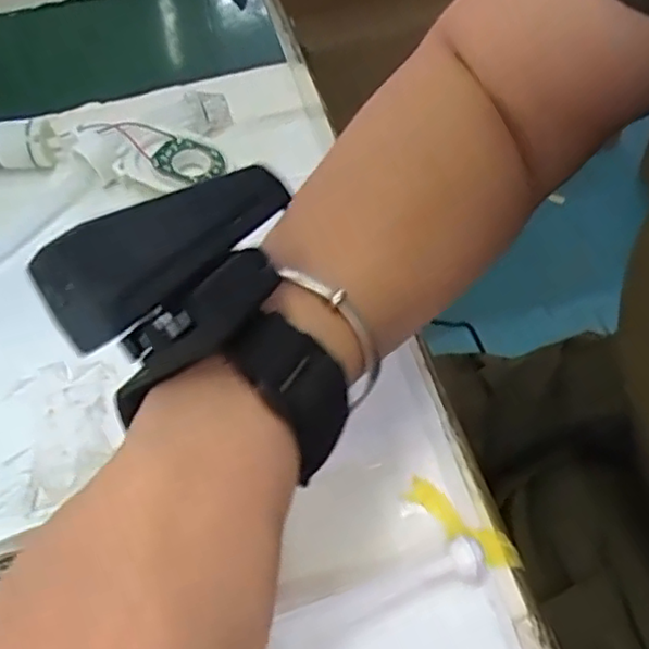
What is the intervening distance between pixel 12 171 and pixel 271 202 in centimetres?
28.3

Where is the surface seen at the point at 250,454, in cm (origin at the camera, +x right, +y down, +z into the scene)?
(-1.9, 3.4, 18.6)

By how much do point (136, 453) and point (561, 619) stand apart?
22.8 centimetres

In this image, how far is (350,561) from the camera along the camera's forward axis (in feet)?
0.89

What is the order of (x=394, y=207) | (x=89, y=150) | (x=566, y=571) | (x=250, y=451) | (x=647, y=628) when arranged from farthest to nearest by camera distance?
(x=89, y=150), (x=566, y=571), (x=647, y=628), (x=394, y=207), (x=250, y=451)

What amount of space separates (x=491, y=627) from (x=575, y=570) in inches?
3.94

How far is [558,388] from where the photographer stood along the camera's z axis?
41.3 centimetres

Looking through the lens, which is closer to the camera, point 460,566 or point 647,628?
point 460,566

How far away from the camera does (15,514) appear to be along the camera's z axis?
11.19 inches

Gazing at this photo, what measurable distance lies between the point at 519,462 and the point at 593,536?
6.0 cm

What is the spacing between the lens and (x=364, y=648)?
0.25m

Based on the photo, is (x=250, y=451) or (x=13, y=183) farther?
(x=13, y=183)

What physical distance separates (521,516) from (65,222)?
0.29 meters

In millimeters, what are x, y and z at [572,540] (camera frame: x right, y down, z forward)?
(115, 101, 338)

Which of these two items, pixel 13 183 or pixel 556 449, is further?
pixel 13 183

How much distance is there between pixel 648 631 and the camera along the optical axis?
0.992 feet

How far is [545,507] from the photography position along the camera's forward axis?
361mm

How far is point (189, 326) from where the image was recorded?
17.8 cm

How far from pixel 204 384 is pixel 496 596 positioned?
141 mm

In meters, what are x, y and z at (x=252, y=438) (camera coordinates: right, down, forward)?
(-0.019, 0.030, 0.187)

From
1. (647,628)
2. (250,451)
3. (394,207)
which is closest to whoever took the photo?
(250,451)

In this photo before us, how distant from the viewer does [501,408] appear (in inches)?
18.51

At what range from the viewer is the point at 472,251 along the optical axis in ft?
0.92
